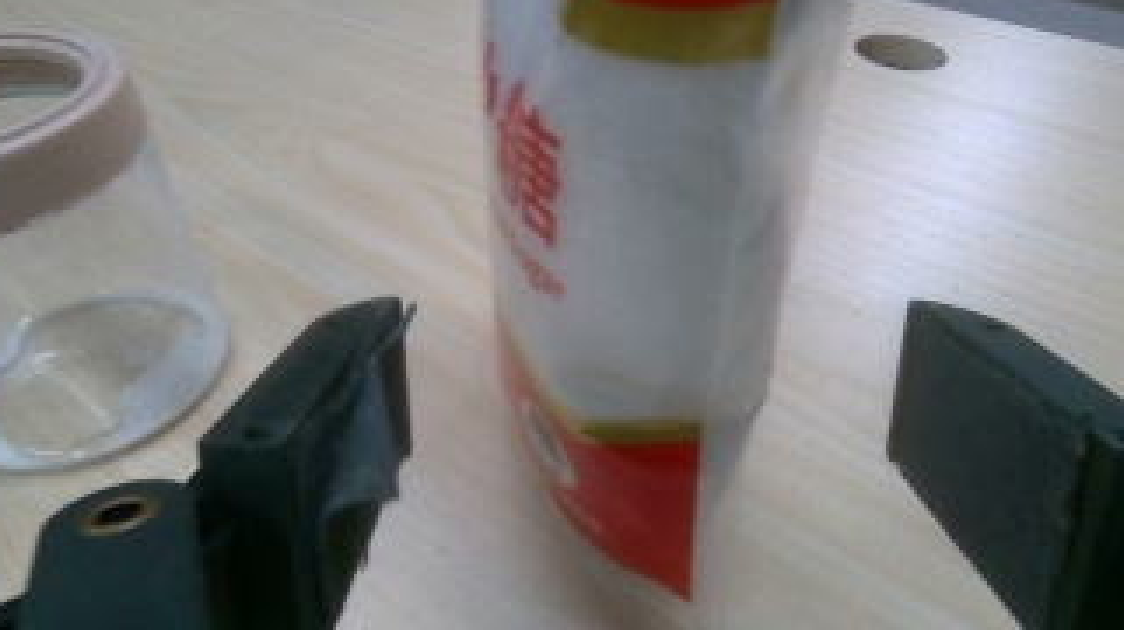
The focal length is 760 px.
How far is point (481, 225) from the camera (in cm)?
29.3
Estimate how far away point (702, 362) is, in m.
0.12
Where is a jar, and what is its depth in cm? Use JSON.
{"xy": [26, 302], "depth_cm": 17.6}
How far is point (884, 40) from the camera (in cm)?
42.5
